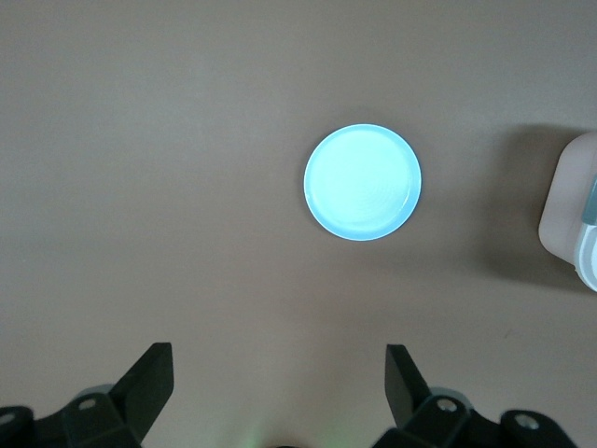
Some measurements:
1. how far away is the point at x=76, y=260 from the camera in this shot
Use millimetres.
654 mm
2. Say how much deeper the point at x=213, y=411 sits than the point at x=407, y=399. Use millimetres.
582 mm
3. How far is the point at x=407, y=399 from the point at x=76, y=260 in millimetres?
696 mm
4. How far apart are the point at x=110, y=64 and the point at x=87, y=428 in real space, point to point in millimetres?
636 mm
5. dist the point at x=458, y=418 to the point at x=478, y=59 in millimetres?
591 mm
